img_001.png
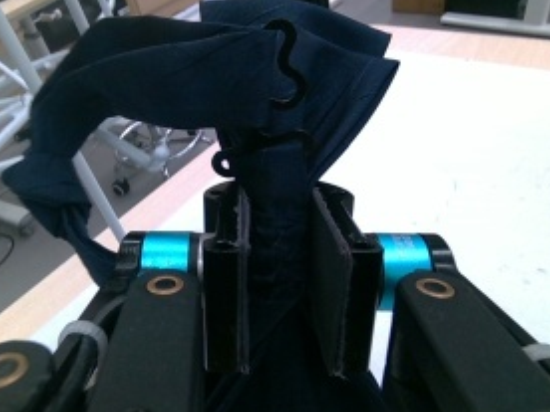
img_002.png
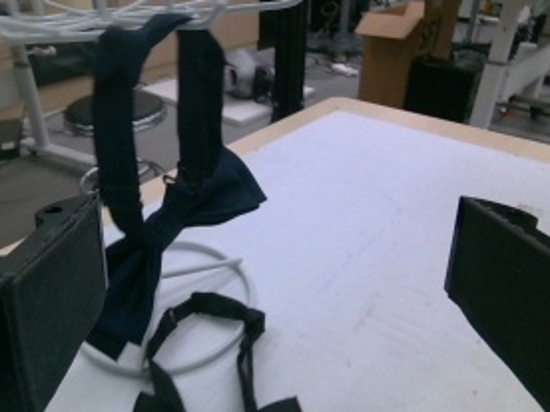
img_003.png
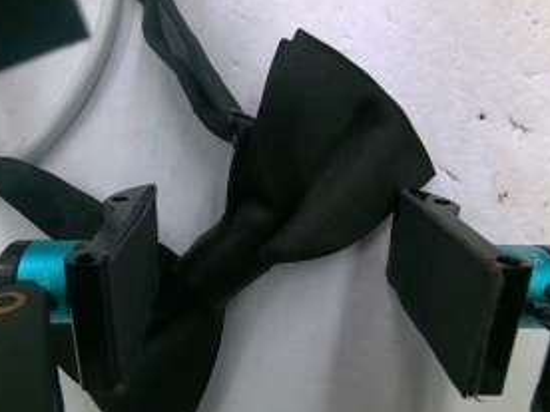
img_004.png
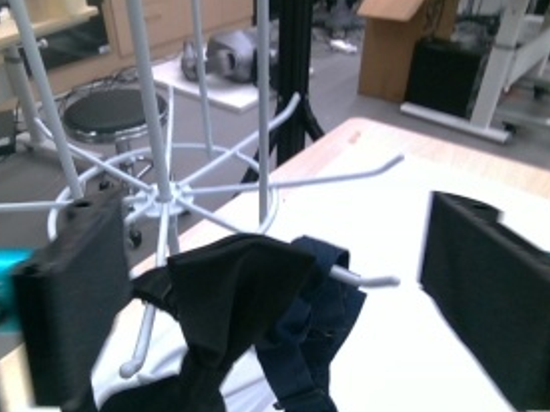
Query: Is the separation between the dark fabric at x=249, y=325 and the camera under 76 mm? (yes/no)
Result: no
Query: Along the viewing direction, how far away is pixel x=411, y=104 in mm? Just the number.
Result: 2256
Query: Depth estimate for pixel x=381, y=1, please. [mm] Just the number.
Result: 2056
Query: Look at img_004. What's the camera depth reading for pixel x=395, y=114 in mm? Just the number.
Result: 2241
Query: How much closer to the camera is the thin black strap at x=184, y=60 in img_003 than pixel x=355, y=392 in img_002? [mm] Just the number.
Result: 163
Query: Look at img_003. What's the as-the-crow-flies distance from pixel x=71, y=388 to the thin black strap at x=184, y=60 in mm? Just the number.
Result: 83
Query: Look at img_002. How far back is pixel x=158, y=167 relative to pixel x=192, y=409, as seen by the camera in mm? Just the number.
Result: 1337
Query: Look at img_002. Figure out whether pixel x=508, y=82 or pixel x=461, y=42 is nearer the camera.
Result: pixel x=508, y=82
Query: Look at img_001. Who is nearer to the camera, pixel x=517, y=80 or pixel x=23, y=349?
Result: pixel x=23, y=349
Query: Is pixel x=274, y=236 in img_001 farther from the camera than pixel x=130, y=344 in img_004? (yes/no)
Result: no
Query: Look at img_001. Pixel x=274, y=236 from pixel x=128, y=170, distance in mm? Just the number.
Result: 1578
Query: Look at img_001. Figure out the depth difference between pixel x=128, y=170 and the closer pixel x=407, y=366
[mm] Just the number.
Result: 1497
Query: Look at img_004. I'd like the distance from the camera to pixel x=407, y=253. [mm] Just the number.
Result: 467
